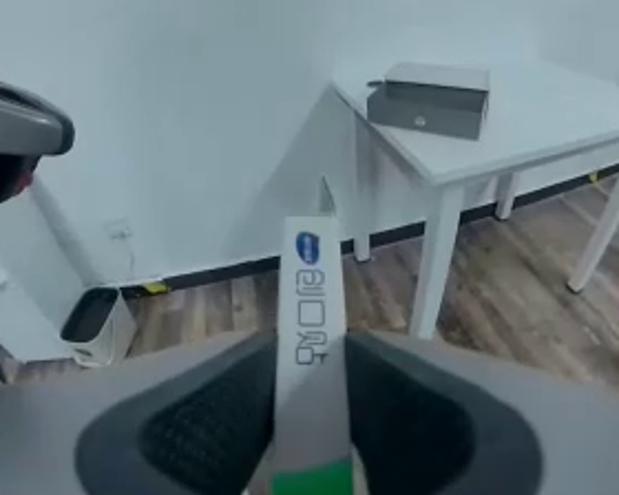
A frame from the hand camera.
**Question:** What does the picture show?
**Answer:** A gripper holds a slim white item with a blue logo and a green end, in a room with a white table, a grey box on top of it and a small bin by the wall.

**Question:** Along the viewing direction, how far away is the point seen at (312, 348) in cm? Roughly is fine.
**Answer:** 11

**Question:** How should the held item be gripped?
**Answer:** Gently, to avoid crushing it.

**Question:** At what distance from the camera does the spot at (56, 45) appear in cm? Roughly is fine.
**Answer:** 68

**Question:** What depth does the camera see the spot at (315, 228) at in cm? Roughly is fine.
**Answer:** 12

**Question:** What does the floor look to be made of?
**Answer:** It looks like wood or wood-effect planks.

